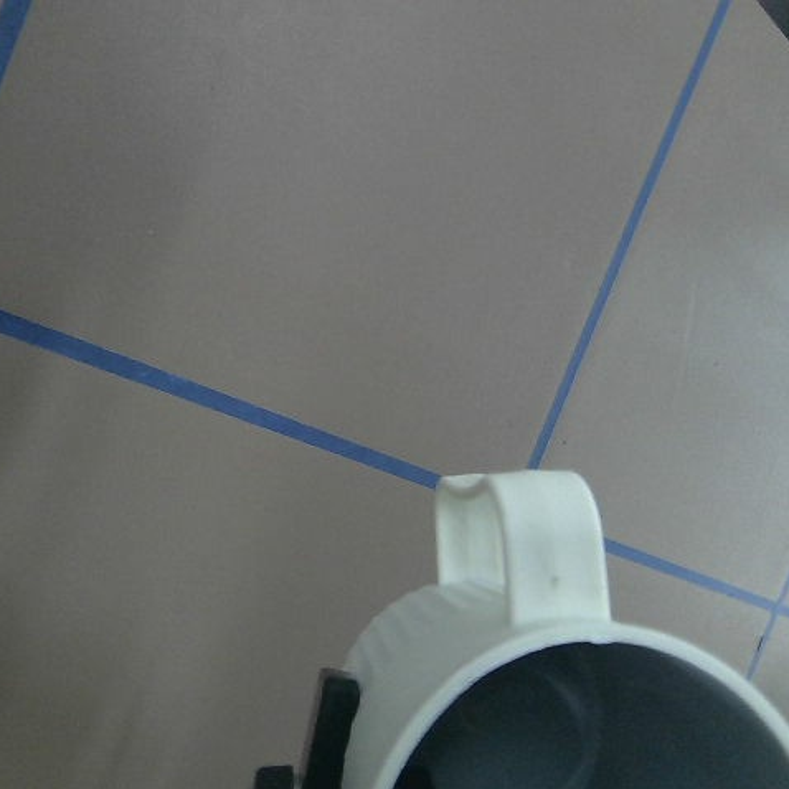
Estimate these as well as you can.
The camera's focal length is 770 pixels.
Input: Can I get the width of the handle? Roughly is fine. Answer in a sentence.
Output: I'd put it at 3 cm.
